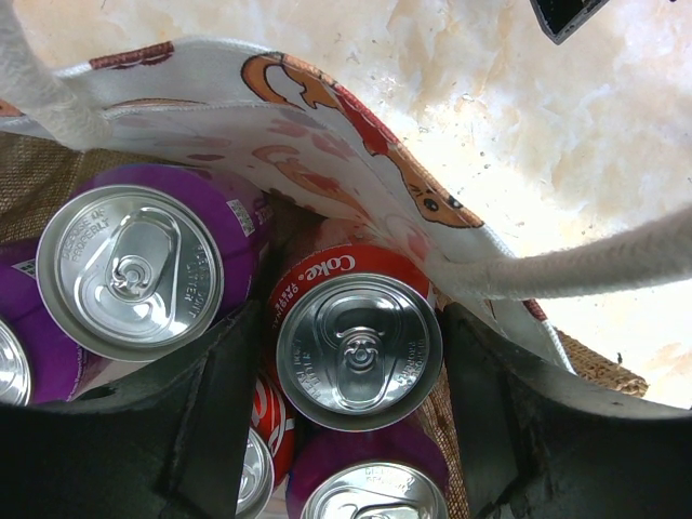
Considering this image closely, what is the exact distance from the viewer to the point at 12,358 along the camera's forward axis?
0.127m

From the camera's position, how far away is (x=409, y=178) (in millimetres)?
96

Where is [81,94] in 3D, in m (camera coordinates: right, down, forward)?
(-0.057, -0.035, 0.088)

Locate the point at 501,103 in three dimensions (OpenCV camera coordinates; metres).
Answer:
(0.083, -0.087, 0.232)

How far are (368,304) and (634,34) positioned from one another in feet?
0.743

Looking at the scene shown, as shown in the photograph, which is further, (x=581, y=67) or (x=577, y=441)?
(x=581, y=67)

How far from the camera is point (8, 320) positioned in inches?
4.96

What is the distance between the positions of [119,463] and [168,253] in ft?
0.253

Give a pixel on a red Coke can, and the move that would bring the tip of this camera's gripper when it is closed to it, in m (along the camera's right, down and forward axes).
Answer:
[359, 344], offset (0.002, 0.007, -0.017)

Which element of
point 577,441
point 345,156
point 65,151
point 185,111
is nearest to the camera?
point 577,441

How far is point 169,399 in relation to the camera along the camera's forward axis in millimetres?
73

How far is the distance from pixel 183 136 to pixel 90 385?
97 mm

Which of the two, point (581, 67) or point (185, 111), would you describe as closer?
point (185, 111)

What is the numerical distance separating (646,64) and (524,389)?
0.805 feet

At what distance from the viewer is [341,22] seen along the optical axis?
0.216 m

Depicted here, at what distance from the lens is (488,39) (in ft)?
0.733

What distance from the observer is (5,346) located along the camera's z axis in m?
0.126

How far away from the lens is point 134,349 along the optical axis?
130 millimetres
